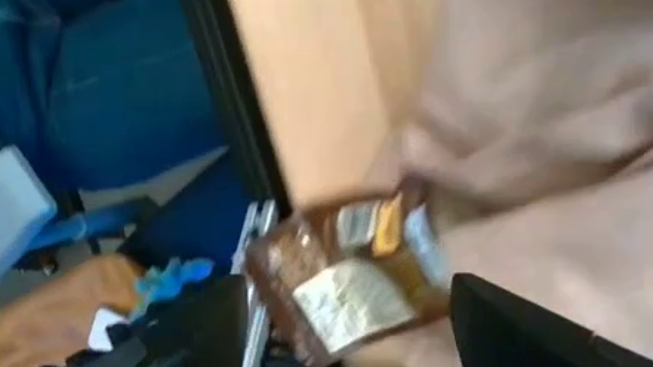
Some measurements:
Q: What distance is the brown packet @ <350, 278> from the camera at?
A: About 25.0 cm.
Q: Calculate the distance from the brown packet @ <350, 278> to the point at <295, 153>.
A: About 7.4 cm.
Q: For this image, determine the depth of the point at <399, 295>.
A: About 23.5 cm.
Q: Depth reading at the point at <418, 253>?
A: About 21.1 cm.
